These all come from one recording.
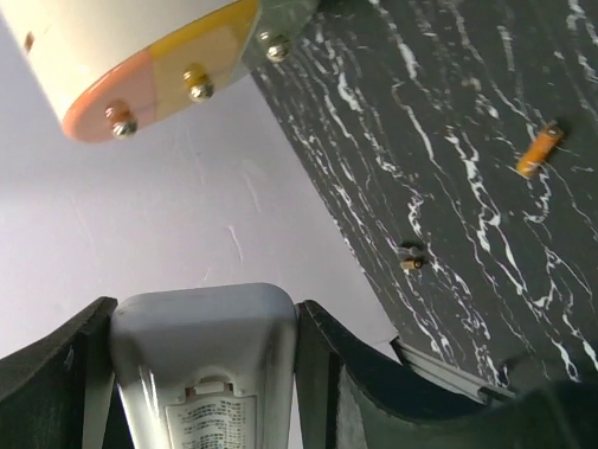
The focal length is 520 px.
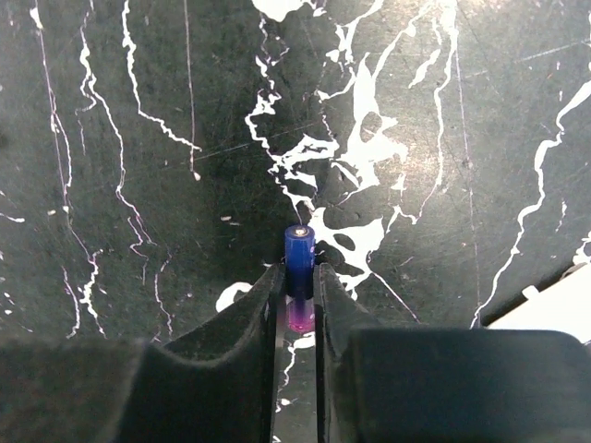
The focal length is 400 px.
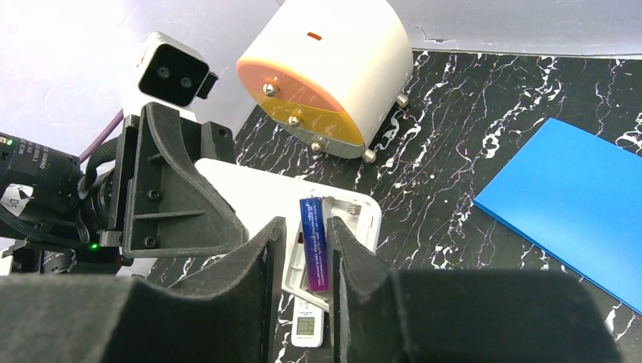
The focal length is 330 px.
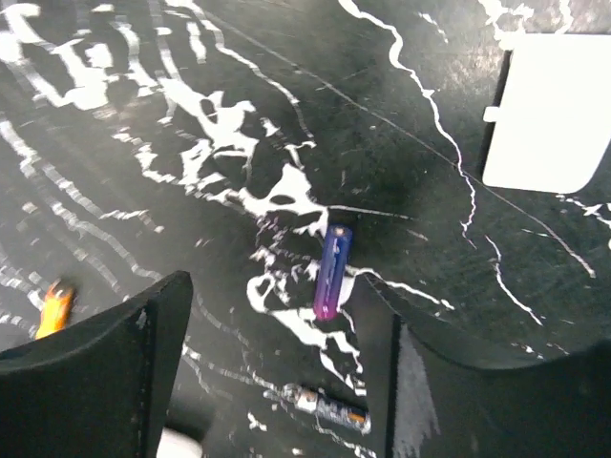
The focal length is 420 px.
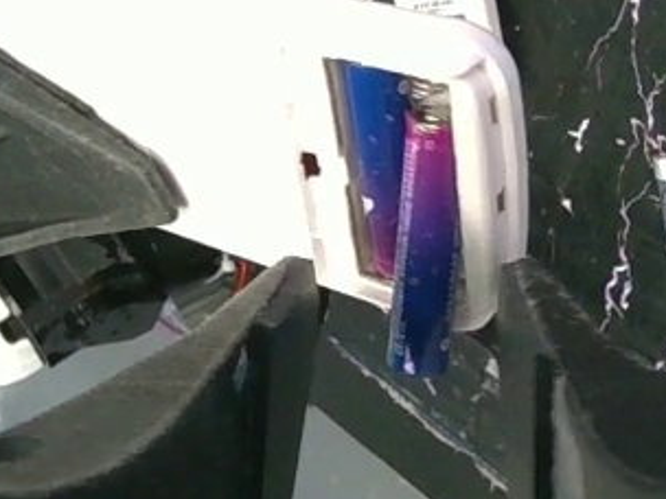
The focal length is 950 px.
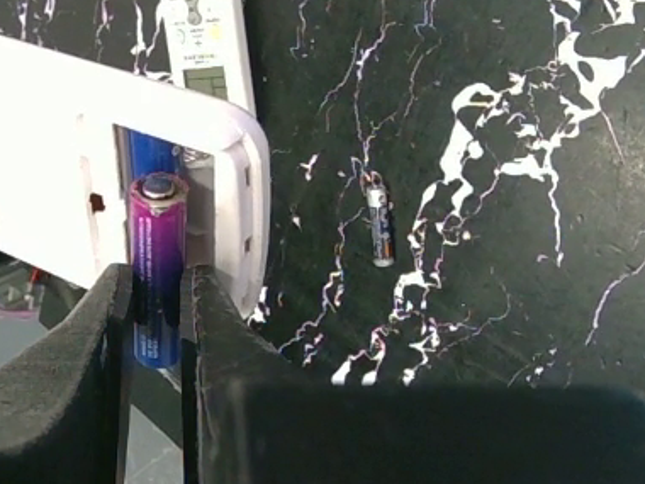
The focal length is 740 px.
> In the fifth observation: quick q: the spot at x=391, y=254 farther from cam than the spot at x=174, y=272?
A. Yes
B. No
B.
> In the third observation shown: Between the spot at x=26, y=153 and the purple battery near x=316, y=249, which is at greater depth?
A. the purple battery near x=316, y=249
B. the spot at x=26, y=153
B.
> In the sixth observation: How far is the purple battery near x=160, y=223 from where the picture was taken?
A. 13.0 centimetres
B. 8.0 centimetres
A.
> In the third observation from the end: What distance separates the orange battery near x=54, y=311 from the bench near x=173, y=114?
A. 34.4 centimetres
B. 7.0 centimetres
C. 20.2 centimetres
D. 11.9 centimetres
D.
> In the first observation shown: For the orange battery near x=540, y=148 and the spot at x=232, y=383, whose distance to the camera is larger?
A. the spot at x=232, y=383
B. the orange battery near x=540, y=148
B.
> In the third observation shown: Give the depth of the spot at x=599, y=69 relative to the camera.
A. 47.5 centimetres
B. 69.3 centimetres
A.
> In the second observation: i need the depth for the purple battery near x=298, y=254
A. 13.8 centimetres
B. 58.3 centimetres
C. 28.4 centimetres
A.
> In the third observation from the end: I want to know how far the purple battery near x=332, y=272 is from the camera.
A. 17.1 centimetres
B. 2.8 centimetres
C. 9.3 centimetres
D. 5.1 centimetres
A.
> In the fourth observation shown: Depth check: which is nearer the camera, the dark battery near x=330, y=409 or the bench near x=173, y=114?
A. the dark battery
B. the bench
B.
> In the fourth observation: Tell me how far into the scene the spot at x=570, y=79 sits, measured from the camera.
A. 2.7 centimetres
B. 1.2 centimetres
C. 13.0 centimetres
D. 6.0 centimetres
C.
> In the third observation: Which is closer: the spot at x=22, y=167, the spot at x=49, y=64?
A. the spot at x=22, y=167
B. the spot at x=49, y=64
A.
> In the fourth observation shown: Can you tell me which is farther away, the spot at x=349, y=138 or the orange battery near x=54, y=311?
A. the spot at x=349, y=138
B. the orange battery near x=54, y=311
B.
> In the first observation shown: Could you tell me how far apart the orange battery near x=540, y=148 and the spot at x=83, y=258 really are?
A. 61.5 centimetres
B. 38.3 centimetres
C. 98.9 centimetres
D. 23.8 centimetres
A.
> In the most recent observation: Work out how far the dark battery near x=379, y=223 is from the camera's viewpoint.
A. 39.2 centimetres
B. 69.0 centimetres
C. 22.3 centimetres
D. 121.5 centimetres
A.
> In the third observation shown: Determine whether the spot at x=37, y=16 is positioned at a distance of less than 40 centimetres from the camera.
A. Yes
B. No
B.
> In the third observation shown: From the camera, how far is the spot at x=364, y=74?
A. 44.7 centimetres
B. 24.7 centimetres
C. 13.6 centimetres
A.
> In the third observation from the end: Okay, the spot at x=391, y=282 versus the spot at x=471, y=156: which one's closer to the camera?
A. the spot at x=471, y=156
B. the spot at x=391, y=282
A.
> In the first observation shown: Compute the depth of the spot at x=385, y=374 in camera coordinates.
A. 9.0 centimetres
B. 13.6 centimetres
A.
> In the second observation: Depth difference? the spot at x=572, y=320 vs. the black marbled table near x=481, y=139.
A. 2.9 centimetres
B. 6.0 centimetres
A.
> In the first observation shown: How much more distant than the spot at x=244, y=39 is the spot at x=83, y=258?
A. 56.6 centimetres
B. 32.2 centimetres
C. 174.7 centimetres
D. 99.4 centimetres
B.
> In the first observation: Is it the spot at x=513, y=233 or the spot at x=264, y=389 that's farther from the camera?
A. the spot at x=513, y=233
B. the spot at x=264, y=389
A.
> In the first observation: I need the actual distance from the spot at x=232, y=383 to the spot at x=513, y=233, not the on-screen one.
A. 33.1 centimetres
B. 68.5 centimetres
A.
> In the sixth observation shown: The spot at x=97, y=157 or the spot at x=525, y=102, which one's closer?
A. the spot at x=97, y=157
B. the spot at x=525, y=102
A.
